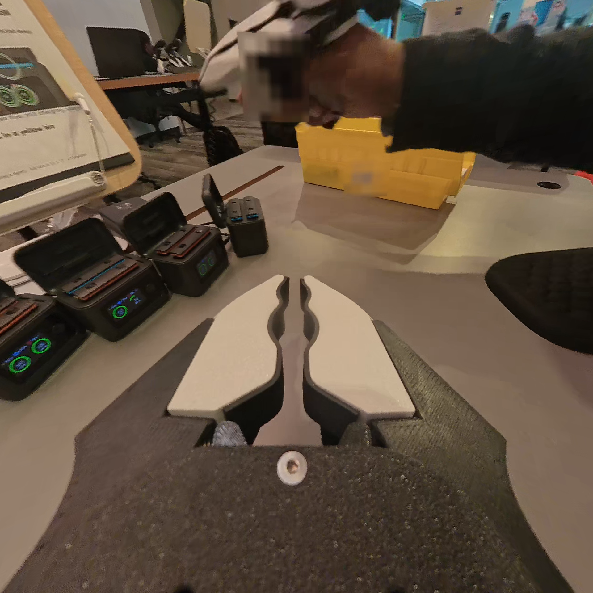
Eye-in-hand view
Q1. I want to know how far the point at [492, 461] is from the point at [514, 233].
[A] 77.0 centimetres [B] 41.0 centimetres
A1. [B]

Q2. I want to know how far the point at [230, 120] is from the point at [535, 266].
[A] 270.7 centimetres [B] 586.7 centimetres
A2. [B]

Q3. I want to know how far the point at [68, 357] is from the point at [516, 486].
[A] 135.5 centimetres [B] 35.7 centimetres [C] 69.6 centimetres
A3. [B]

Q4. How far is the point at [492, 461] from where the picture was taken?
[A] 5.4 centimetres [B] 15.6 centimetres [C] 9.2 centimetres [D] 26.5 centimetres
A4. [A]

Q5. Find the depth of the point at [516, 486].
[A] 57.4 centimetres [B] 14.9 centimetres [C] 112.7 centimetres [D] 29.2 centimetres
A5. [B]

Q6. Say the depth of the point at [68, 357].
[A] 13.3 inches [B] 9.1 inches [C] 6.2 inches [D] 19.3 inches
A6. [B]

